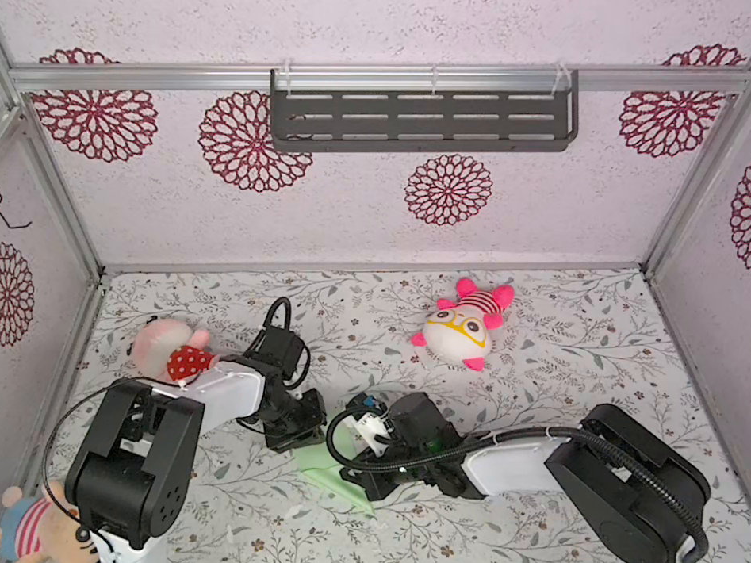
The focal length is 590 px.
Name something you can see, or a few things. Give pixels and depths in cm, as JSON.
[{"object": "white pink owl plush", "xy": [459, 332], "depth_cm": 102.8}]
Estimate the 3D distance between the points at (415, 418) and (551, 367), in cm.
42.5
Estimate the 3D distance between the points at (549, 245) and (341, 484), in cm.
70.0
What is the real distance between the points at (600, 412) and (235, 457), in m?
0.601
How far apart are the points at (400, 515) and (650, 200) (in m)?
0.796
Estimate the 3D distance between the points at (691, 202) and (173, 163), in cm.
98.4
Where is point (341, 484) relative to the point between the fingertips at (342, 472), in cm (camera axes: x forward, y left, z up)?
-1.6, 0.2, -1.5
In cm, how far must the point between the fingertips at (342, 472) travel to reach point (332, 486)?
2.9
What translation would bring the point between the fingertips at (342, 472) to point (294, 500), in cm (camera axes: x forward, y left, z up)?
-1.9, 7.5, -3.8
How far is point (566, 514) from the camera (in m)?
0.905
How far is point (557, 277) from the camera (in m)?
1.227
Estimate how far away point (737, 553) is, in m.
0.871
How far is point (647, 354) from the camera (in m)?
1.099
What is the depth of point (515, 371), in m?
1.079
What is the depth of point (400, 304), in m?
1.180
